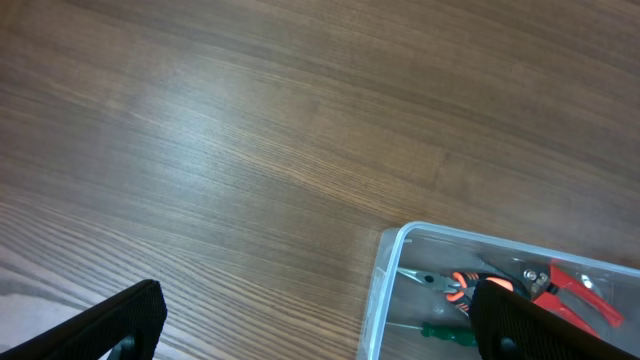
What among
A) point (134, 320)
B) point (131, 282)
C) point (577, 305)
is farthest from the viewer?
point (577, 305)

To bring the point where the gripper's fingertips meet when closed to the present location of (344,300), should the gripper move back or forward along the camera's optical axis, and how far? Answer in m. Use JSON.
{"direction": "forward", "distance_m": 0.270}

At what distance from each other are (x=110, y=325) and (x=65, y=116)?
0.396 m

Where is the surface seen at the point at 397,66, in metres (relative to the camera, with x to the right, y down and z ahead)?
(0.093, -0.140, 0.397)

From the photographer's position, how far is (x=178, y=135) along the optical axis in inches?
14.61

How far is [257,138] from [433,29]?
0.259m

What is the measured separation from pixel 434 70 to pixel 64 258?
47.7 cm

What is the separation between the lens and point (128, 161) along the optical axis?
1.195 feet

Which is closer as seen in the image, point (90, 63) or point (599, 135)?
point (90, 63)

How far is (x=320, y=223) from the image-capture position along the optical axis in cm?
37.2

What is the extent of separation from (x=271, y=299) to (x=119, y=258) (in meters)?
0.173

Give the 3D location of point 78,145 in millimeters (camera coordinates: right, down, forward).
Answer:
(-274, -40, 363)

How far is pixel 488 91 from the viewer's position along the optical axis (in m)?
0.402

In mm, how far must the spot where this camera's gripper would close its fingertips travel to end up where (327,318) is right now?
292

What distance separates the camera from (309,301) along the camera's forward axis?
0.362m

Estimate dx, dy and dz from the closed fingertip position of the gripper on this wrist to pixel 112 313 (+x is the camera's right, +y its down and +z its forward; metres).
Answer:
(-0.046, -0.004, -0.023)

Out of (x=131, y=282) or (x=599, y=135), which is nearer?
(x=131, y=282)

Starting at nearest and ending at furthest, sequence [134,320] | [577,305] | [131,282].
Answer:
1. [134,320]
2. [131,282]
3. [577,305]

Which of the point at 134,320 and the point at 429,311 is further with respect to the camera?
the point at 429,311

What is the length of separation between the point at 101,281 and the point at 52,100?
0.698 ft

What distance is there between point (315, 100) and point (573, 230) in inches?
13.80

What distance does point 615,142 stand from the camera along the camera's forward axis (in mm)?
406

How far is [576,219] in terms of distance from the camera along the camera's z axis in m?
0.393

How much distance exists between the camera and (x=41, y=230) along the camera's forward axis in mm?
351

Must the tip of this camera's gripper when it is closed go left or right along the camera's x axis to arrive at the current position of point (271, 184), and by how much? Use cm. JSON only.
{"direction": "left", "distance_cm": 5.6}

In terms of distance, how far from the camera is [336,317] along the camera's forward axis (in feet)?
1.189

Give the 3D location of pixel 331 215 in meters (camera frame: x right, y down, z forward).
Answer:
(0.012, 0.040, 0.373)
